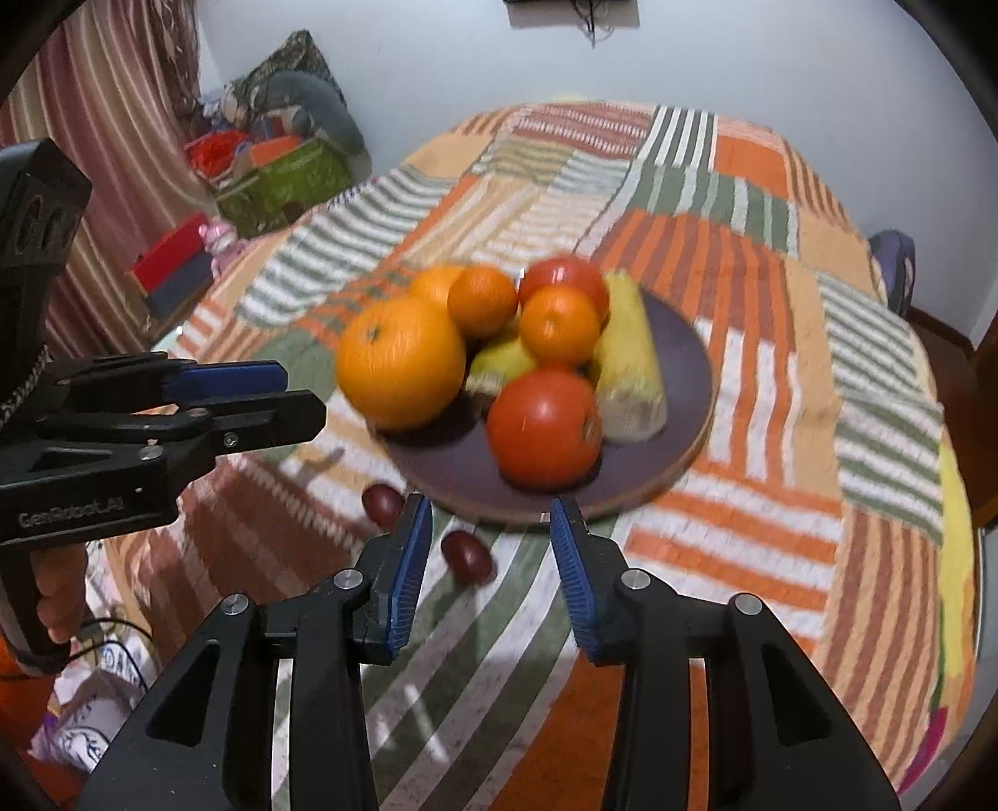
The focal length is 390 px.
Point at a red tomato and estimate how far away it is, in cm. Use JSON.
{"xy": [542, 426], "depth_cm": 14.5}
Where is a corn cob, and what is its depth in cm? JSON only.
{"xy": [625, 375], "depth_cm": 16.5}
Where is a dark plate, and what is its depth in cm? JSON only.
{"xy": [445, 460], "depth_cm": 19.1}
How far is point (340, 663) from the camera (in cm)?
5.2
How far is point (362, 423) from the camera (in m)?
0.219
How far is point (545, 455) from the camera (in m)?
0.146
